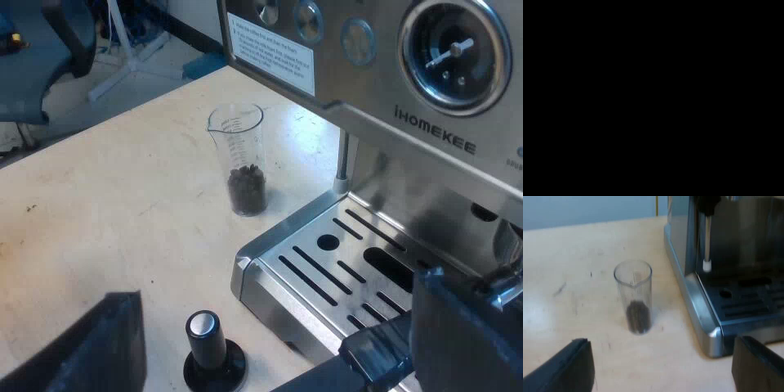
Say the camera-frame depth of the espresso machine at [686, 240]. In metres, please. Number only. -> 0.372
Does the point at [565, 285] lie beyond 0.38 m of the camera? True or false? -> true
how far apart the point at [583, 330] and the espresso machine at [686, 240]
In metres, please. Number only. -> 0.218
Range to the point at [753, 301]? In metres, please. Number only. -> 0.363
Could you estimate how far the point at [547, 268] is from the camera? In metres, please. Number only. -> 0.522
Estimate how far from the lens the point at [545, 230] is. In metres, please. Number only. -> 0.623
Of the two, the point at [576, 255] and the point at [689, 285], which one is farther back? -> point at [576, 255]
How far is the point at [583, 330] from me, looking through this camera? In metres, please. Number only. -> 0.407
